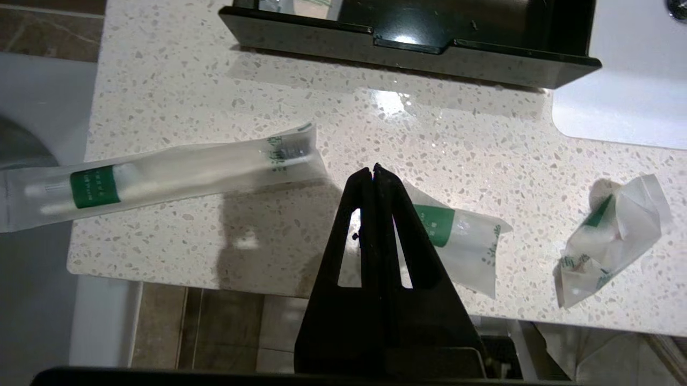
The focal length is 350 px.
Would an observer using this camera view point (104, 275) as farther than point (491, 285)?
Yes

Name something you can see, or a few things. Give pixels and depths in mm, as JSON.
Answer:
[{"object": "small packet", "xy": [461, 236], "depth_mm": 194}, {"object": "crumpled packet", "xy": [612, 236], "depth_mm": 217}, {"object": "long toothbrush packet", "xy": [161, 179], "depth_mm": 219}]

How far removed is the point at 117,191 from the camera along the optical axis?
0.710 feet

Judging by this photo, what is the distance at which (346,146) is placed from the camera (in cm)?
23.5

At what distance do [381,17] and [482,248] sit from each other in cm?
16.7

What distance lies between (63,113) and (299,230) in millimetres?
436

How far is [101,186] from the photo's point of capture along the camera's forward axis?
216 mm

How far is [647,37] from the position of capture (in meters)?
0.389

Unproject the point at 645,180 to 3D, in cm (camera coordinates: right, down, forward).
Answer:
(18.4, -0.9, 20.9)

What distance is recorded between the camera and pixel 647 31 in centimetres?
38.9

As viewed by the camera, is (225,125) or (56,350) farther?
(56,350)

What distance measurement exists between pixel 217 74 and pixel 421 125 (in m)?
0.143

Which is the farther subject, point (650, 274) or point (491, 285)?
point (650, 274)

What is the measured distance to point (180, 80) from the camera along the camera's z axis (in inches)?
9.24

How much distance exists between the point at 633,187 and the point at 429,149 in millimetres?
126

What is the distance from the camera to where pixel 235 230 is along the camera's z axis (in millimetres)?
231

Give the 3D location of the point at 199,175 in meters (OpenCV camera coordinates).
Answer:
(-0.092, -0.013, 0.220)

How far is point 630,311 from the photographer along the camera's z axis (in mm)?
233
